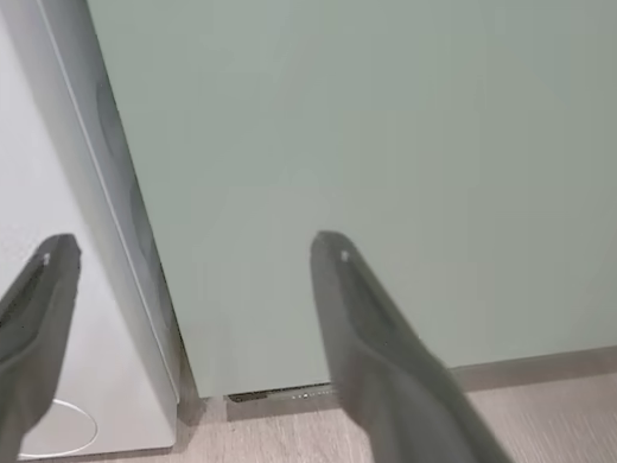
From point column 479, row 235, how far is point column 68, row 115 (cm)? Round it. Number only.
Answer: 27
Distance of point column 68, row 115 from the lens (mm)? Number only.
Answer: 280
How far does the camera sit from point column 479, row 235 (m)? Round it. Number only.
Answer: 0.41
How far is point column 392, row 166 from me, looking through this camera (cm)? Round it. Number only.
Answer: 35
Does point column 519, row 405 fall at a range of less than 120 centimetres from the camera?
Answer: yes
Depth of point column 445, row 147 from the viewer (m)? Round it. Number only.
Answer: 0.35
